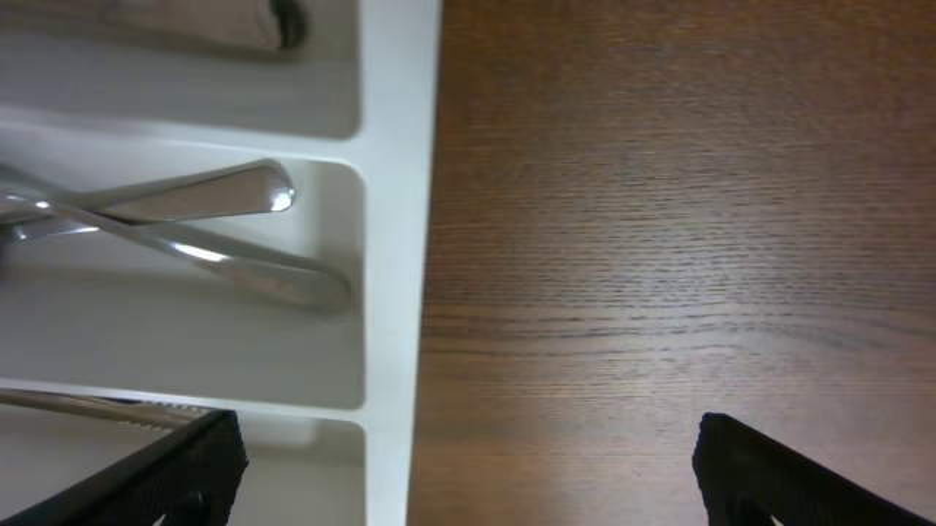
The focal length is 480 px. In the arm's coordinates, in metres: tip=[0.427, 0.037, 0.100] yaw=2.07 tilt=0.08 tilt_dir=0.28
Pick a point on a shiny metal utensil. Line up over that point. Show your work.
Shiny metal utensil: pixel (252, 190)
Going straight down, the gripper lands at: (470, 216)
Offset right in the picture ≈ -0.084 m
Offset up in the picture ≈ 0.011 m
Picture right, in the arm's axes = (cos(yaw), sin(yaw)) = (cos(2.07), sin(2.07)) = (-0.479, 0.878)
Picture up, in the arm's axes = (-sin(yaw), cos(yaw)) = (-0.878, -0.479)
Move = offset right × picture right + offset up × picture up = -0.084 × (-0.479, 0.878) + 0.011 × (-0.878, -0.479) = (0.031, -0.079) m
New position = tip + move = (0.427, 0.037) + (0.031, -0.079) = (0.458, -0.042) m
Distance to move = √(0.031² + (-0.079)²) = 0.085 m
Lined up before moving (within 0.02 m)? 0.085 ≥ 0.02, so no
